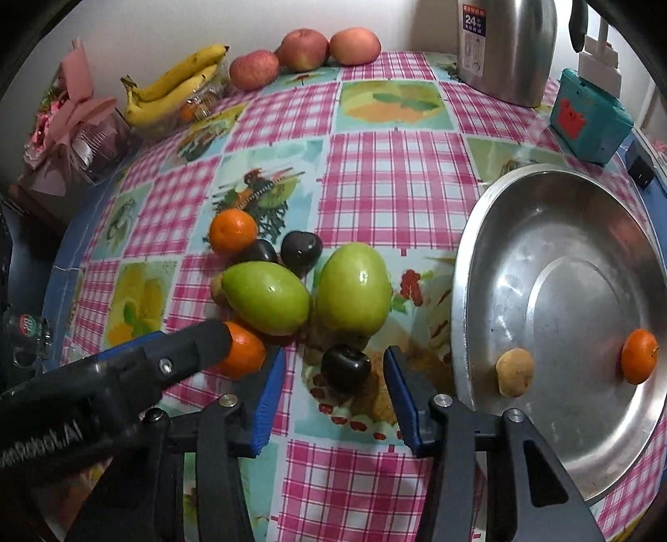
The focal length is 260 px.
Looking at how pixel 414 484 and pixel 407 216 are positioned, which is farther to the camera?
pixel 407 216

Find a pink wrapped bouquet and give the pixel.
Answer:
(71, 125)

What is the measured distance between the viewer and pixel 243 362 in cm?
12.8

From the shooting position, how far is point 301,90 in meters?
0.250

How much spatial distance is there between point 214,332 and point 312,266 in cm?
8.3

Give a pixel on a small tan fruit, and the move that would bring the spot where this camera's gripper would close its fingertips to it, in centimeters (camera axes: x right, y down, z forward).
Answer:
[515, 371], offset (9.1, 0.6, -3.0)

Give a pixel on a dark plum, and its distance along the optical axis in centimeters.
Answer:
[346, 369], 12.1 centimeters

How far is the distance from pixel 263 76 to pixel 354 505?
1.550 ft

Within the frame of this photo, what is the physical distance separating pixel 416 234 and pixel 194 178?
237 millimetres

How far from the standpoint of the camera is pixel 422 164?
174 millimetres

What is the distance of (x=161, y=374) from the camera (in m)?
0.066

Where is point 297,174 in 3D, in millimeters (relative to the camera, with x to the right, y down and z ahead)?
(-29, -93, 197)

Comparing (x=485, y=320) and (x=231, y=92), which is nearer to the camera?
(x=485, y=320)

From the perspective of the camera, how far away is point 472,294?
0.114 m

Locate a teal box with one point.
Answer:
[588,115]

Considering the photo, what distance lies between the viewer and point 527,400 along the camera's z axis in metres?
0.106

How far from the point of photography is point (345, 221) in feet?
0.562

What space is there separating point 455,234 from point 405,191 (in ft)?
0.156

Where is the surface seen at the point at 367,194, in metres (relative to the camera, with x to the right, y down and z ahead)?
(0.025, -0.066, 0.174)

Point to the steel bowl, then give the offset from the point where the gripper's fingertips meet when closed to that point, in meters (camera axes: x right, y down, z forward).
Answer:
[471,259], offset (0.067, -0.050, -0.018)

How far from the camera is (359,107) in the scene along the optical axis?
0.213 meters

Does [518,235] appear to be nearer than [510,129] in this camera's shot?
Yes

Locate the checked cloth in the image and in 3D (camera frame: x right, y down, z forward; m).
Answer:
[396, 175], at (0.048, -0.083, 0.175)
